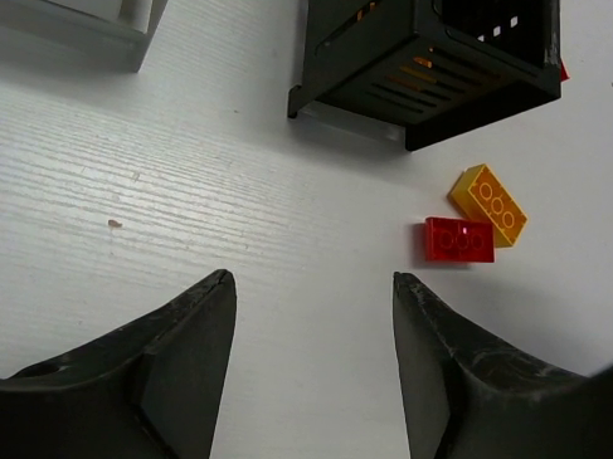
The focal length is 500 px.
Which lies at a shorter distance from the camera: pixel (77, 83) or pixel (400, 435)?
pixel (77, 83)
Estimate the camera's range to pixel (126, 343). Report lengths in cm. Number only.
9.1
need distance pixel (184, 396) to pixel (126, 343)
Report lengths in cm. Number only.
1.8
depth from camera for pixel (609, 244)
Report lengths in cm. Number only.
48.9
Can you measure pixel (609, 244) to pixel (249, 283) in cm? Number only.
39.1
what is distance between pixel (77, 83) and pixel (105, 264)
Report lengths in cm. Number only.
10.0
